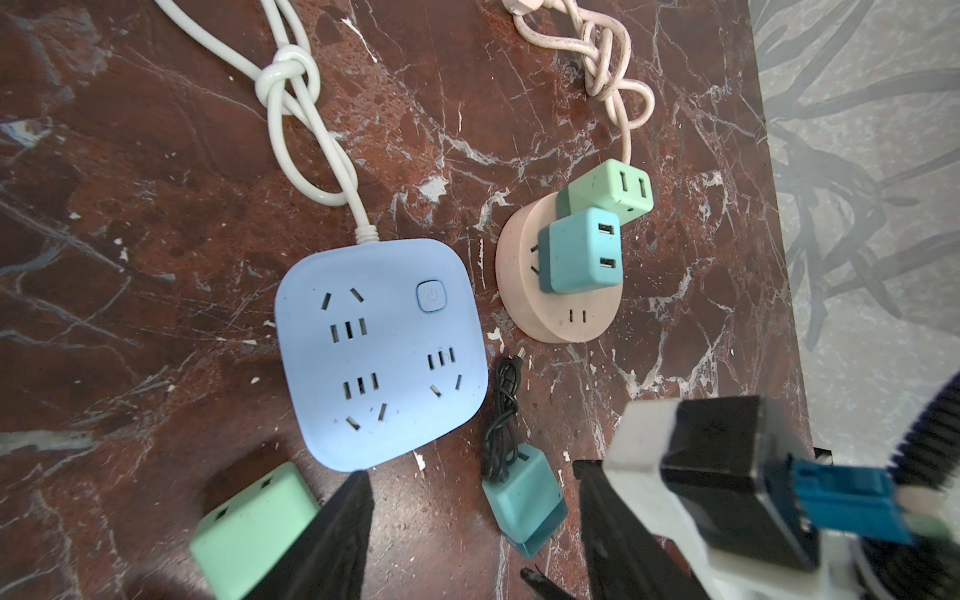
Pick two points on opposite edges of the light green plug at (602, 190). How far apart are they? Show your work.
Actual span ≈ 5.1 cm
Opposite edges: (568, 186), (653, 197)
Apparent span = √((653 - 568)² + (197 - 186)²) = 86 px
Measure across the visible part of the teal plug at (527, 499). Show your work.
Actual span ≈ 4.4 cm
Opposite edges: (495, 517), (558, 484)
Apparent span = √((558 - 495)² + (517 - 484)²) = 71 px
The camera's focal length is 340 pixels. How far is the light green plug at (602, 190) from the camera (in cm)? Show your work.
Distance from the camera = focal length × actual span / apparent span = 340 × 5.1 / 86 = 20.2 cm
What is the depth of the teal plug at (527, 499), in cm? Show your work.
Distance from the camera = focal length × actual span / apparent span = 340 × 4.4 / 71 = 21.1 cm
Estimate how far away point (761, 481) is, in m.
0.08
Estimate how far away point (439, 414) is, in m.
0.18
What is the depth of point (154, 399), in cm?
14.4
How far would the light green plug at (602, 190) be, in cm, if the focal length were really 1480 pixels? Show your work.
Distance from the camera = focal length × actual span / apparent span = 1480 × 5.1 / 86 = 87.8 cm
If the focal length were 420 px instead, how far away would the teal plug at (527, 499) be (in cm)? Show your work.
Distance from the camera = focal length × actual span / apparent span = 420 × 4.4 / 71 = 26.0 cm
